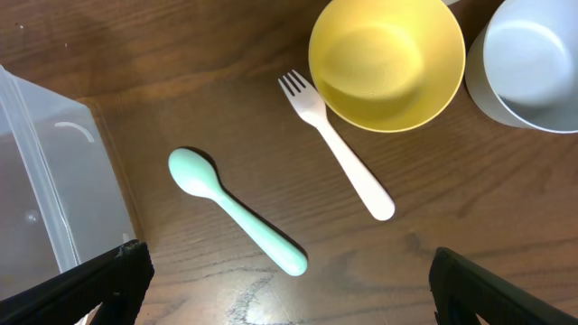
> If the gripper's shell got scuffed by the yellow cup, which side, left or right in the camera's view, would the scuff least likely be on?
left
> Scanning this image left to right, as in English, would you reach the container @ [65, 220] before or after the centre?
before
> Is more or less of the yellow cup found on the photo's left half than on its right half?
less
